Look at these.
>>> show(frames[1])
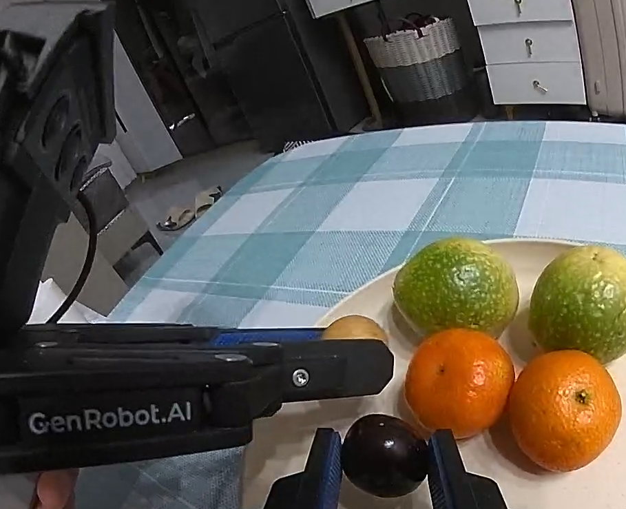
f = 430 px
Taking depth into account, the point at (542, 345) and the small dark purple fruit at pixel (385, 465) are 8.2 cm apart.
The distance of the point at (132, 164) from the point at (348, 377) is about 401.1 cm.
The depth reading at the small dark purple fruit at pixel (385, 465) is 10.0 cm.
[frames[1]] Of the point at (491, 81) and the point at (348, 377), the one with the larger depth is the point at (491, 81).
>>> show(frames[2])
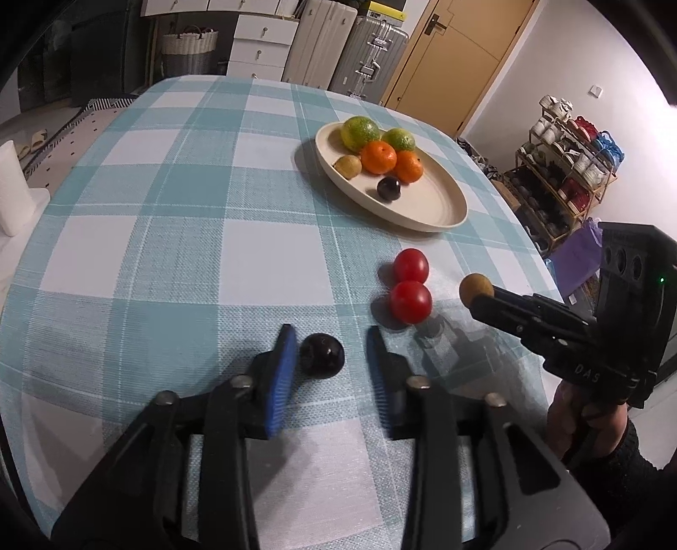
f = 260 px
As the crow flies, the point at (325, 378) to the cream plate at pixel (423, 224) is 17.1 cm.
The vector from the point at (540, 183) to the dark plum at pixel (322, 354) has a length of 214.7 cm.
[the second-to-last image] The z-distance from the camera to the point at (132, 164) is 365.0 cm.
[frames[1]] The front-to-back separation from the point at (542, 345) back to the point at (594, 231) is 7.1 cm.
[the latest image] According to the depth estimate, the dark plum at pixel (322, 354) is 13.2 cm from the camera.
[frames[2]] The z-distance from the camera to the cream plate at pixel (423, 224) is 23.8 cm.
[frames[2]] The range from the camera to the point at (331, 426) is 13.0 cm.
